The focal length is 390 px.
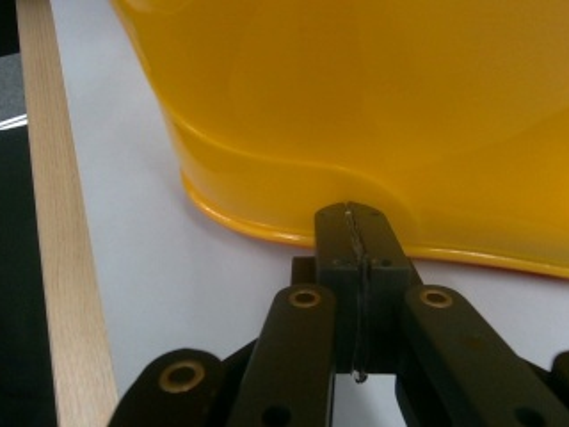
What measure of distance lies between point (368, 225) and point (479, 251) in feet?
0.16

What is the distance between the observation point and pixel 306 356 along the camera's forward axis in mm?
57

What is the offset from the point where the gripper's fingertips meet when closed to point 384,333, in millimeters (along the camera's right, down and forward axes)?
(3, 18, -35)

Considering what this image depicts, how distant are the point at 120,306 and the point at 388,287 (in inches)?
3.82

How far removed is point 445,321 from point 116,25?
237 millimetres

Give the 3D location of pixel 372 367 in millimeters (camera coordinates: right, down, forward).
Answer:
(18, 32, 78)

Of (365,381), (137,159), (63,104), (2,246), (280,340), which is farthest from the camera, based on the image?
(2,246)

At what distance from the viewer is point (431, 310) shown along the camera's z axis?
0.212ft

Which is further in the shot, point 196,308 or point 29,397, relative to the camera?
point 29,397

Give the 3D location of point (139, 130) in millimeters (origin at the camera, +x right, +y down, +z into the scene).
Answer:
(-65, -37, 178)

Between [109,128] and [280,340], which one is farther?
[109,128]

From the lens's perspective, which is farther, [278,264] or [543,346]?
[278,264]

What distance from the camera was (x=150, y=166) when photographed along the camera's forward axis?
167 millimetres

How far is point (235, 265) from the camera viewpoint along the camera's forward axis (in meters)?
0.13

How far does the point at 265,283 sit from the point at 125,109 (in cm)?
11.7

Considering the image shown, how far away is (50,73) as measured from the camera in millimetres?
212

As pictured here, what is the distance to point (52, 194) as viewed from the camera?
0.17 m

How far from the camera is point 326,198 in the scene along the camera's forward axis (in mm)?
122

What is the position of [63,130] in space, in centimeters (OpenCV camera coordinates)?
(-10.4, -3.9, 18.9)

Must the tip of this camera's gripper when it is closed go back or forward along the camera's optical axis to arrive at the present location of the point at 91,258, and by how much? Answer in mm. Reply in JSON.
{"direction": "forward", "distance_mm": 46}

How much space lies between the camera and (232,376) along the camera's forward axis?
0.06m

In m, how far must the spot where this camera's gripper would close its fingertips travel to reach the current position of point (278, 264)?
0.03

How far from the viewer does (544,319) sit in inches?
4.08

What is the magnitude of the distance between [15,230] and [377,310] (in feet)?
0.75

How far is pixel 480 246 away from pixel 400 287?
0.06 meters

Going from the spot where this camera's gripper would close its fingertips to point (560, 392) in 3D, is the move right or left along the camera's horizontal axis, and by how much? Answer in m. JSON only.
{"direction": "right", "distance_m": 0.022}

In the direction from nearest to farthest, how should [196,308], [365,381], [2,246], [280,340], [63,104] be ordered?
[280,340] → [365,381] → [196,308] → [63,104] → [2,246]
